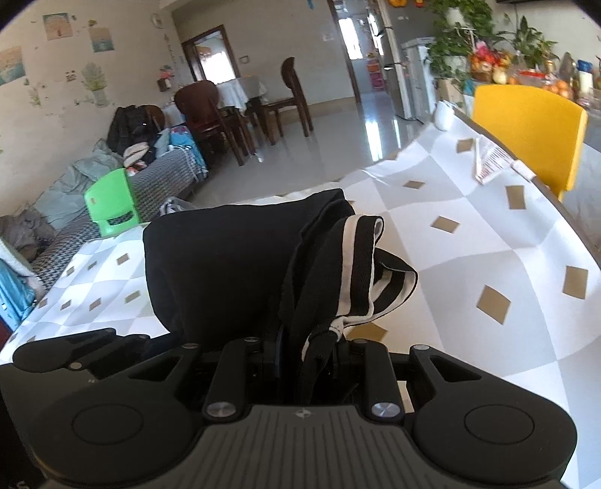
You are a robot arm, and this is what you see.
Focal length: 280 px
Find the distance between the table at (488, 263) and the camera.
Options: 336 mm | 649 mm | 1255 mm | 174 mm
336 mm
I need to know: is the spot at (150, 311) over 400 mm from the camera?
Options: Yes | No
Yes
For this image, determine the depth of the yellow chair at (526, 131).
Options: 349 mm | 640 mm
349 mm
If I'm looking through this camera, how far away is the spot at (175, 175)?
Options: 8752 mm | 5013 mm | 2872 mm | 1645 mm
1645 mm
